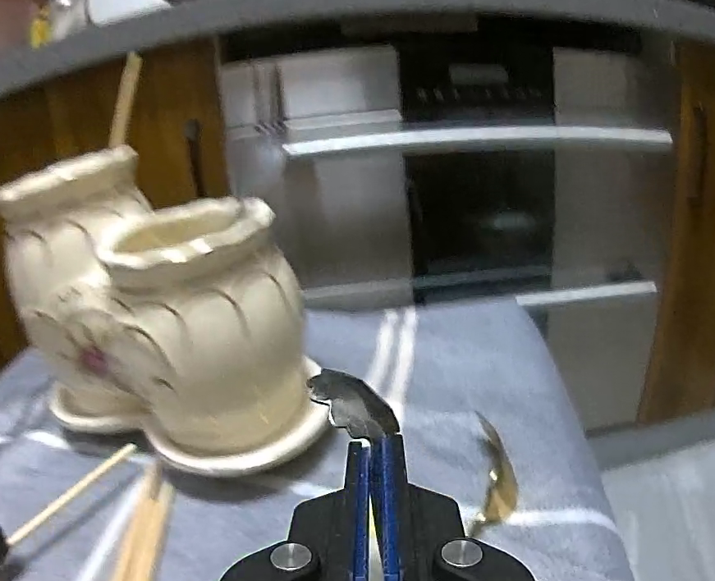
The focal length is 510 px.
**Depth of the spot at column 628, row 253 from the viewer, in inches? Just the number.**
25.4

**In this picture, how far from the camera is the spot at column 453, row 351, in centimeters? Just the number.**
31.9

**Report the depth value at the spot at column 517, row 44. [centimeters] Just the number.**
53.9

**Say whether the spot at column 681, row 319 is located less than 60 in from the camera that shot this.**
Yes

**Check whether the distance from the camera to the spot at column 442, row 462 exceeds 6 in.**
Yes

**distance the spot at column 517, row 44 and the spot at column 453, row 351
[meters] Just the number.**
0.424

